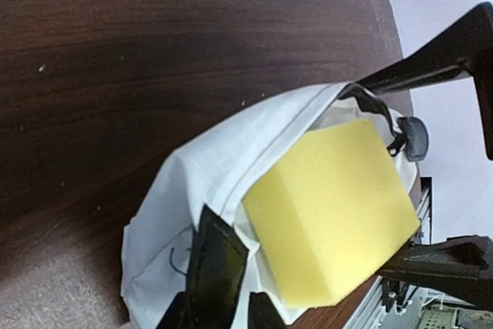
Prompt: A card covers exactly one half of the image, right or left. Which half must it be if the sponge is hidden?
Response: Right

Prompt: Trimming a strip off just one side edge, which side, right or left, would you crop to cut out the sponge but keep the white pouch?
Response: Right

